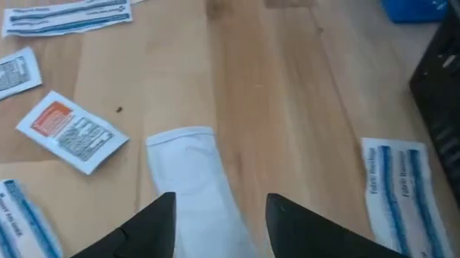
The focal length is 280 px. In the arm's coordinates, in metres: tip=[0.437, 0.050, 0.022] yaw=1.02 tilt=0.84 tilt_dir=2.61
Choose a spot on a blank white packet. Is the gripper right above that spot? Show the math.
Blank white packet: at (199, 206)
Going straight down, the gripper lands at: (219, 222)
Gap right in the picture ≈ -0.010 m
Gap up in the picture ≈ 0.008 m
Picture right, in the arm's axes = (cos(yaw), sin(yaw)) = (cos(1.02), sin(1.02)) = (0.523, 0.852)
Picture up, in the arm's axes = (-sin(yaw), cos(yaw)) = (-0.852, 0.523)
Move = gap right × picture right + gap up × picture up = -0.010 × (0.523, 0.852) + 0.008 × (-0.852, 0.523) = (-0.012, -0.004) m
Target = tip + move = (0.437, 0.050) + (-0.012, -0.004) = (0.425, 0.046) m
Distance to move = √((-0.012)² + (-0.004)²) = 0.013 m
Lined up (within 0.02 m)? 0.013 < 0.02, so yes
